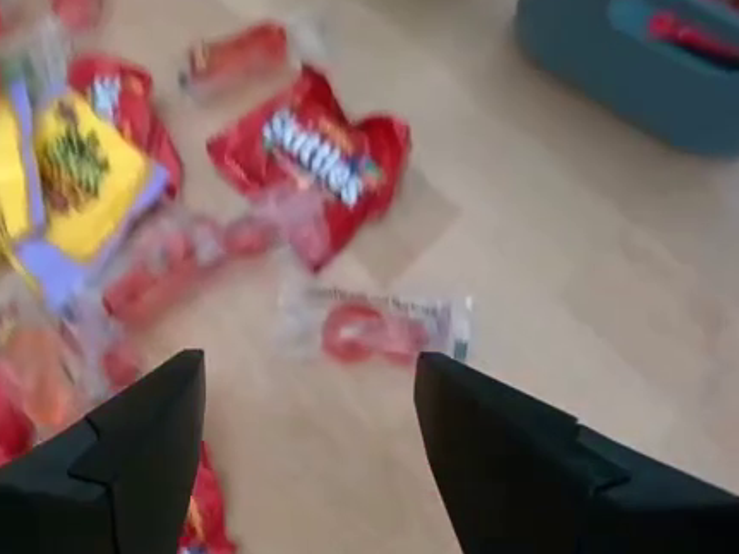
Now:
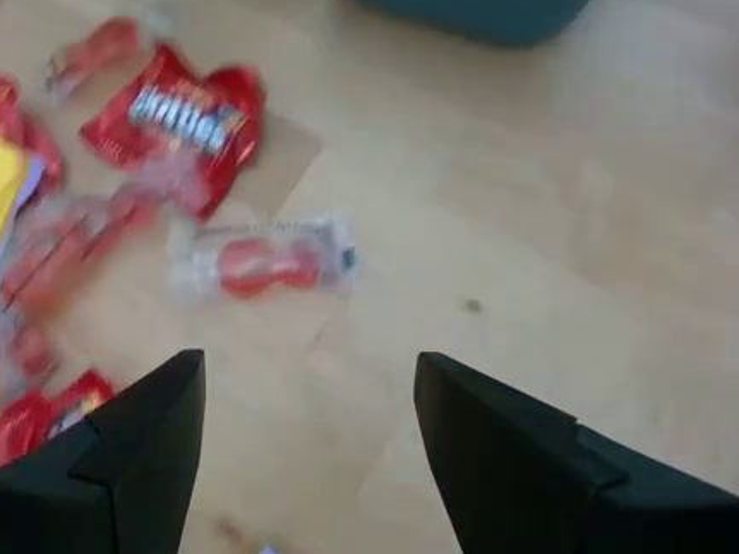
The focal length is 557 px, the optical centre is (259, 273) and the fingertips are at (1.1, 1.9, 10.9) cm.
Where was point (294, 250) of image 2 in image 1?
[406, 329]
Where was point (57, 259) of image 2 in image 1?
[163, 280]
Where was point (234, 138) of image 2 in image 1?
[369, 194]
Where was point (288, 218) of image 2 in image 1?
[406, 294]
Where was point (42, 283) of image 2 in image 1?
[144, 302]
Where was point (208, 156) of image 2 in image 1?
[337, 206]
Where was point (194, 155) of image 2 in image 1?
[323, 200]
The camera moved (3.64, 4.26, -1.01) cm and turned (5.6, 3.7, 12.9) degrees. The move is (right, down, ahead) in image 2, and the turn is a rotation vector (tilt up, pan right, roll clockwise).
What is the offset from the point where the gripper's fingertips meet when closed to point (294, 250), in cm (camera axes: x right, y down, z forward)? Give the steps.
In image 1: (406, 329)
Lens distortion: small
Corrected for the turn = (406, 329) rotated by (-5.6, -3.7, -12.9) degrees = (385, 353)
Parallax in y = 353 − 250 = 103 px
Pixels from centre = 353 − 273 = 80 px
Depth = (focal length × move down − pixels from centre × move ahead) / parallax = (557 × 4.26 − 80 × (-1.01)) / 103 = (2372.82 − (-80.8)) / 103 = 2453.62 / 103 = 23.8 cm
Right of the camera = (x − centre x) × depth / focal length = (294 − 259) × 23.8 / 557 = 1.5 cm
Down from the camera = (y − centre y) × depth / focal length = (250 − 273) × 23.8 / 557 = -1.0 cm
From the fingertips = (right, down, depth) − fingertips = (1.5, -1.0, 23.8) − (1.1, 1.9, 10.9) = (0.4, -2.9, 12.9) cm
Is that point where the fingertips would close? no
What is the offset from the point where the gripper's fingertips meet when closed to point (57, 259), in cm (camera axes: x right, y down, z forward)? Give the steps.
In image 1: (163, 280)
Lens distortion: small
Corrected for the turn = (163, 280) rotated by (-5.6, -3.7, -12.9) degrees = (135, 361)
Parallax in y = 361 − 259 = 102 px
Pixels from centre = 361 − 273 = 88 px
Depth = (focal length × move down − pixels from centre × move ahead) / parallax = (557 × 4.26 − 88 × (-1.01)) / 102 = (2372.82 − (-88.88)) / 102 = 2461.7 / 102 = 24.1 cm
Right of the camera = (x − centre x) × depth / focal length = (57 − 259) × 24.1 / 557 = -8.7 cm
Down from the camera = (y − centre y) × depth / focal length = (259 − 273) × 24.1 / 557 = -0.6 cm
From the fingertips = (right, down, depth) − fingertips = (-8.7, -0.6, 24.1) − (1.1, 1.9, 10.9) = (-9.8, -2.5, 13.2) cm
Is that point where the fingertips would close? no
